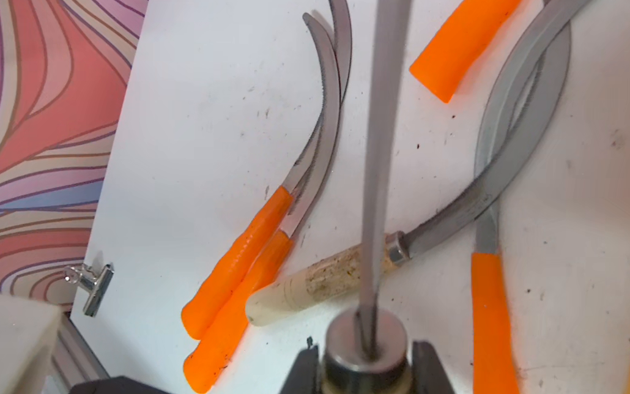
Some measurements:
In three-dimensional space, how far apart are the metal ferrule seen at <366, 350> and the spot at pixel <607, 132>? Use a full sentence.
The real-world distance between the metal ferrule seen at <366, 350> and the spot at pixel <607, 132> is approximately 17.3 cm.

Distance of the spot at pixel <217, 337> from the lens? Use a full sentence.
The spot at pixel <217, 337> sits 35.5 cm from the camera.

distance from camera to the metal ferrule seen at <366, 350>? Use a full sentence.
The metal ferrule seen at <366, 350> appears at a camera distance of 7.9 cm.

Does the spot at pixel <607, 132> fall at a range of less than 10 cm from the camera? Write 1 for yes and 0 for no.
0

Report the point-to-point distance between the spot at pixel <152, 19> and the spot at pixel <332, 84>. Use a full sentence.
As the crow flies, the spot at pixel <152, 19> to the spot at pixel <332, 84> is 36.0 cm.

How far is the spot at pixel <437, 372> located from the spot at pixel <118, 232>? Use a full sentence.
The actual distance between the spot at pixel <437, 372> and the spot at pixel <118, 232> is close to 51.7 cm.

